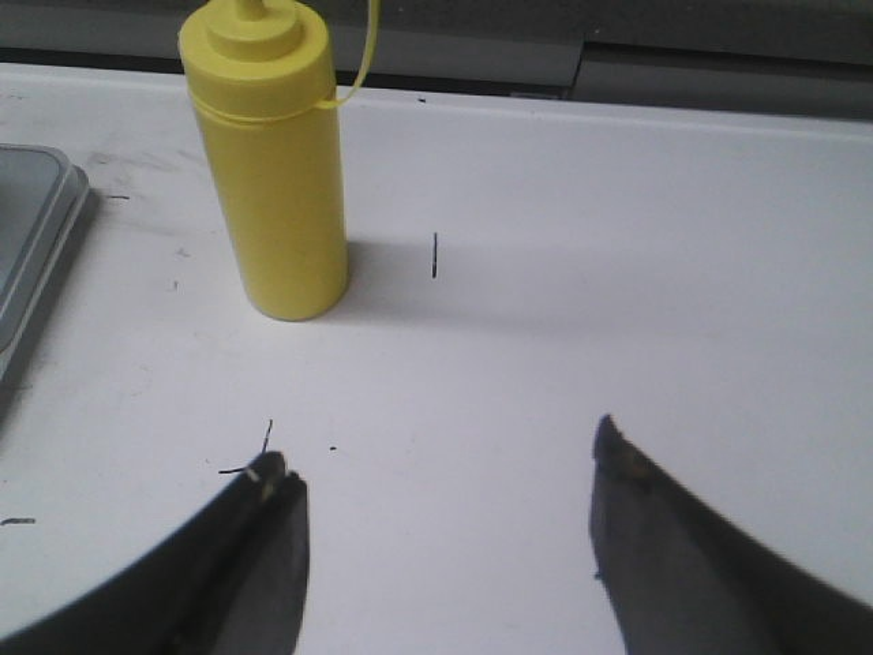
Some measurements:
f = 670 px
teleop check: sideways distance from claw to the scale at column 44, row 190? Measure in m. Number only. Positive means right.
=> -0.228
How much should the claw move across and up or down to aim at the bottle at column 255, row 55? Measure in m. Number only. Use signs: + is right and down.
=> -0.073, -0.072
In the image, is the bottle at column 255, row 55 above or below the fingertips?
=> Above.
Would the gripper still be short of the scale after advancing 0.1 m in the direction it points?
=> Yes.
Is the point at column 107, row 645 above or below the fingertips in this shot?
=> Below.
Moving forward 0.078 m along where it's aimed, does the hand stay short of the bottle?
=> Yes.
